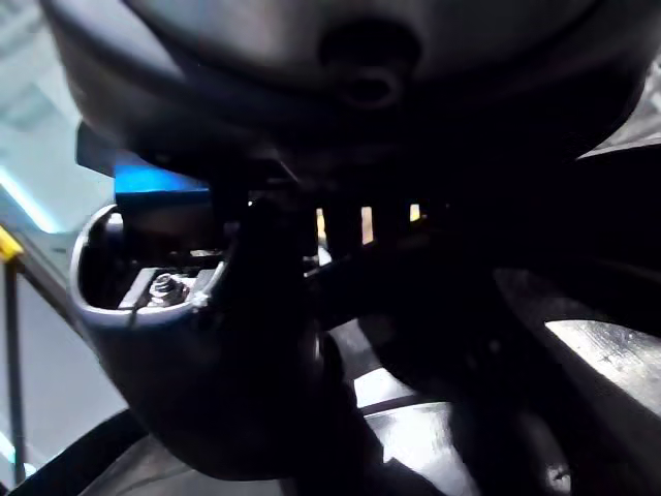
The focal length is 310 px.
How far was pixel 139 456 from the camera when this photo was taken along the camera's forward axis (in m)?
0.148

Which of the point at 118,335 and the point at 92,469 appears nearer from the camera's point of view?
the point at 118,335

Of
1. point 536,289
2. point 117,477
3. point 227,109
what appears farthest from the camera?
point 117,477

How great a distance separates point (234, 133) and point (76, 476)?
0.625 ft

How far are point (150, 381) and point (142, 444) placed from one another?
12.8cm

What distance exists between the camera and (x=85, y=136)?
0.221ft

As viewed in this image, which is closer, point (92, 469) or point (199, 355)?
point (199, 355)

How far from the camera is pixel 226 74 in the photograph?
5.1 centimetres

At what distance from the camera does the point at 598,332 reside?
4.46 inches

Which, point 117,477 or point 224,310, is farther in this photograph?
point 117,477

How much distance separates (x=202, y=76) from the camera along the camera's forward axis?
0.166 feet

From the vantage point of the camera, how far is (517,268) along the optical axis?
3.83 inches

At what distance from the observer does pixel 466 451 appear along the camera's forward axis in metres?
0.099

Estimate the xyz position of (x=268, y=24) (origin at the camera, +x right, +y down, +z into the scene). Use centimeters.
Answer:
(-1.0, -3.3, 4.6)

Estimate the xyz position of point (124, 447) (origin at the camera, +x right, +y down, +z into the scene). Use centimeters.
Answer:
(-10.4, 9.6, 15.3)

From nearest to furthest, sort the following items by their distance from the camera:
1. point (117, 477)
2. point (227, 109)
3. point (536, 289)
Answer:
point (227, 109)
point (536, 289)
point (117, 477)

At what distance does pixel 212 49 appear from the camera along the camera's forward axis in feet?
0.156

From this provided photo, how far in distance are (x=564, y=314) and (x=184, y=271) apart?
0.115m

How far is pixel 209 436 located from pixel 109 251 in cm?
4.4

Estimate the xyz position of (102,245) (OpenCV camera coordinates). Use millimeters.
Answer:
(-50, -2, 67)

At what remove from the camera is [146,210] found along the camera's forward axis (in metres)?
0.064

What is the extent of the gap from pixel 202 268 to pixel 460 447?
0.096 m

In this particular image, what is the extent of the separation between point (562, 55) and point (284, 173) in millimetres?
49
